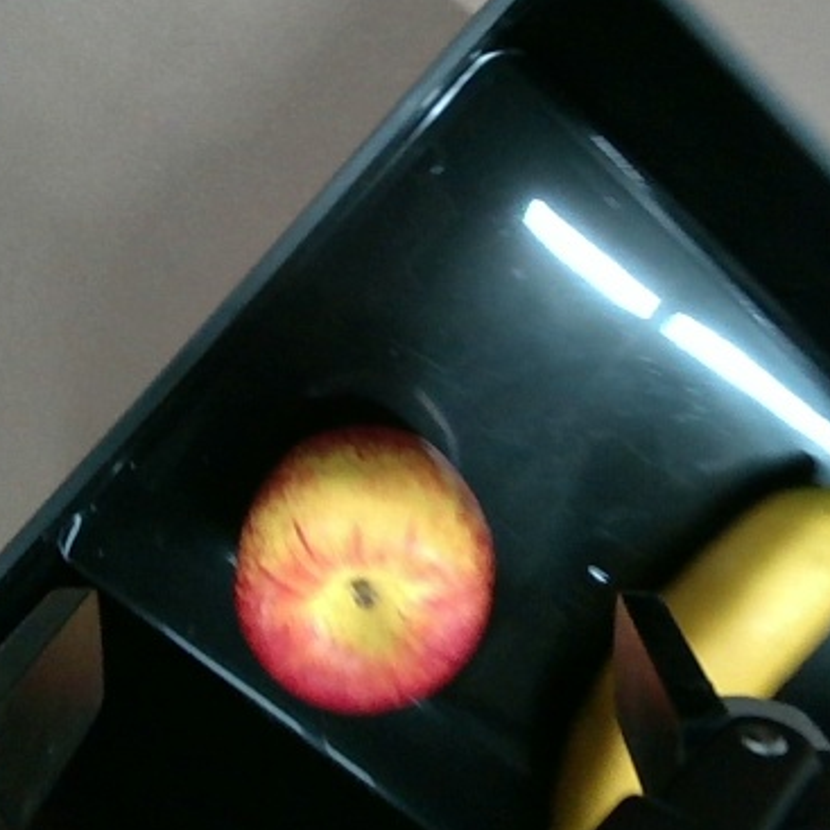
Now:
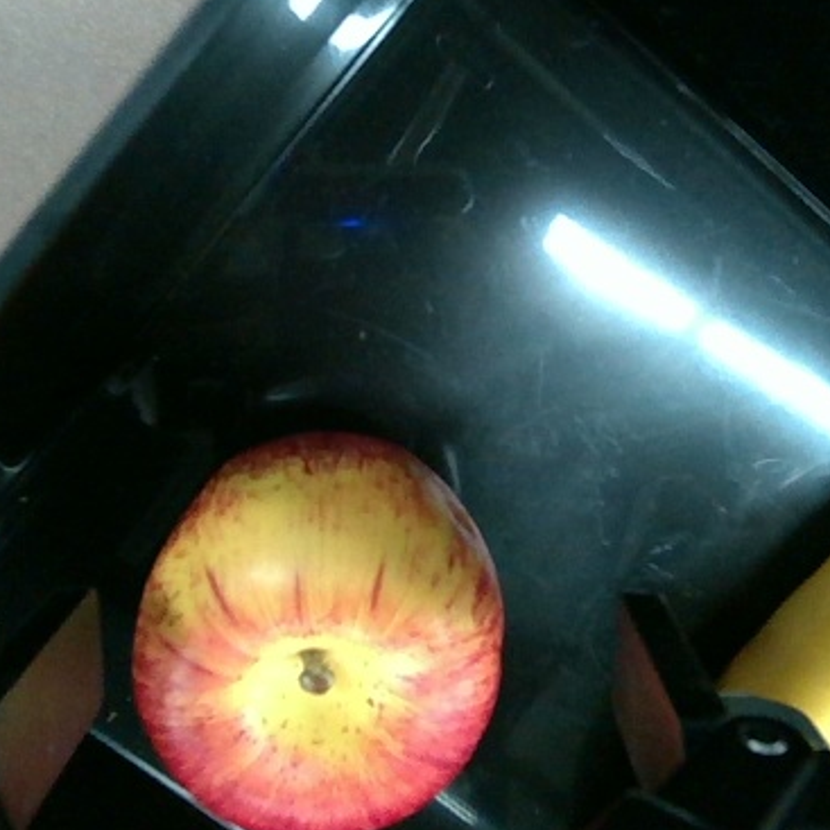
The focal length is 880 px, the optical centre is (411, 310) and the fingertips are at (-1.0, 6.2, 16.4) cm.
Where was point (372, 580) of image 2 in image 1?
[406, 533]
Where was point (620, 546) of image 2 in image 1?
[577, 513]
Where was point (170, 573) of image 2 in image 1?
[266, 523]
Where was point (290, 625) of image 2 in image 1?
[352, 562]
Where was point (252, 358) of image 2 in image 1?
[309, 364]
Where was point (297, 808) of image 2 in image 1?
[350, 687]
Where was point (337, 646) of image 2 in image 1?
[381, 578]
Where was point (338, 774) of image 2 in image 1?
[378, 664]
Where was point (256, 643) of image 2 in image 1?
[327, 573]
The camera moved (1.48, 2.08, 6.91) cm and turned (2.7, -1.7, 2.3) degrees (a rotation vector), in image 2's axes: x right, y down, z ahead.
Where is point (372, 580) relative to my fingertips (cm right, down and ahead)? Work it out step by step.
Same point in image 1: (406, 533)
Lens distortion: small
Corrected for the turn = (406, 533) rotated by (-2.7, 1.7, -2.3) degrees = (442, 577)
Shift in x = 442 - 372 = 70 px
Pixels from centre = 442 - 411 = 31 px
Depth = (focal length * move right - pixels from centre * move ahead) / shift = (880 * 1.48 - 31 * 6.91) / 70 = (1302.4 - 214.21) / 70 = 1088.19 / 70 = 15.5 cm
Right of the camera = (x - centre x) * depth / focal length = (372 - 411) * 15.5 / 880 = -0.7 cm
Down from the camera = (y - centre y) * depth / focal length = (580 - 310) * 15.5 / 880 = 4.8 cm
Offset = (right, down, depth) - fingertips = (-0.7, 4.8, 15.5) - (-1.0, 6.2, 16.4) = (0.3, -1.4, -0.9) cm
Between the fingers? maybe
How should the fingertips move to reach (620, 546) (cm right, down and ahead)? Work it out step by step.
Same point in image 1: (577, 513)
Lens distortion: small
Corrected for the turn = (577, 513) rotated by (-2.7, 1.7, -2.3) degrees = (615, 551)
Shift in x = 615 - 620 = -5 px, too small to triangulate
Depth by eye ~ 22.1 cm
Right of the camera = (x - centre x) * depth / focal length = (620 - 411) * 22.1 / 880 = 5.2 cm
Down from the camera = (y - centre y) * depth / focal length = (546 - 310) * 22.1 / 880 = 5.9 cm
Offset = (right, down, depth) - fingertips = (5.2, 5.9, 22.1) - (-1.0, 6.2, 16.4) = (6.2, -0.3, 5.7) cm
Between the fingers? no
